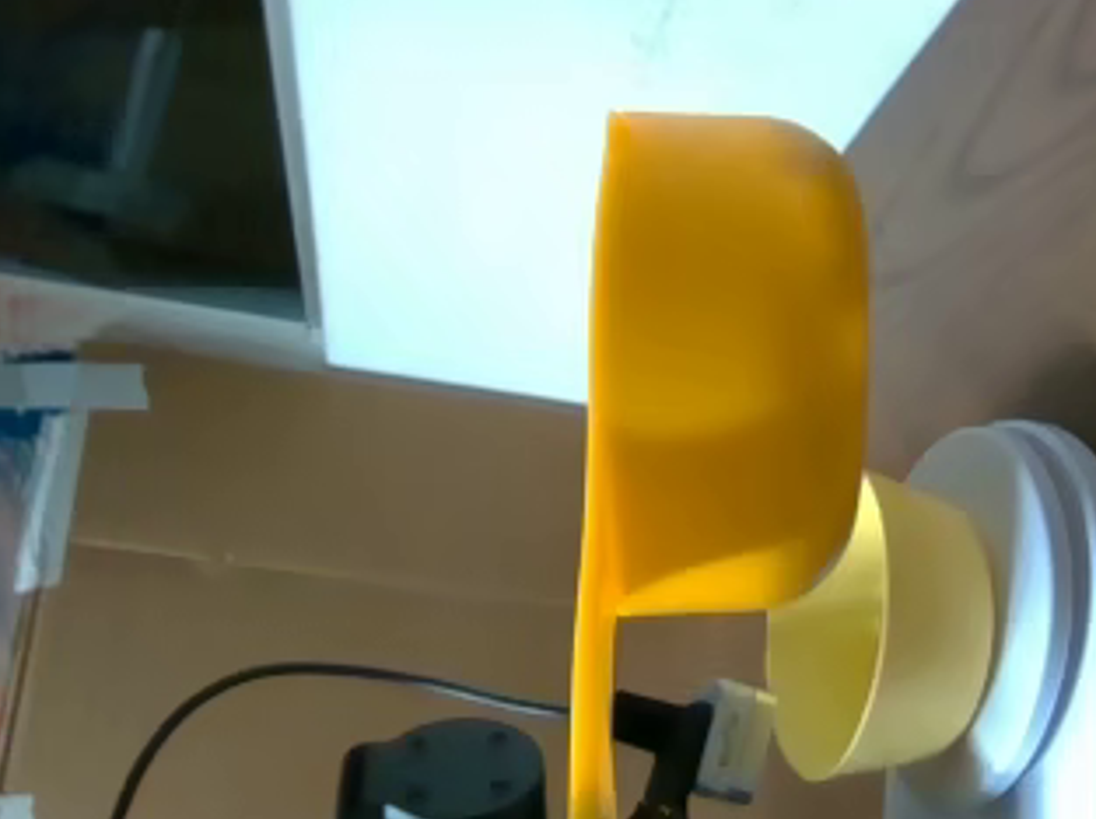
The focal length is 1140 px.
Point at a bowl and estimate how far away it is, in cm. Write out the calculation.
Position in the image: (898, 628)
Edge pixels: (880, 477), (880, 768)
Size in the image = 768 - 477 = 291 px
Physical size ≈ 9.9 cm
Distance = focal length * physical size / size in the image = 1140 * 9.9 / 291 = 38.8 cm
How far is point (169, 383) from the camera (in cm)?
119.2
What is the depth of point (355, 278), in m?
1.017
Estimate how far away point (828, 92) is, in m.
0.670
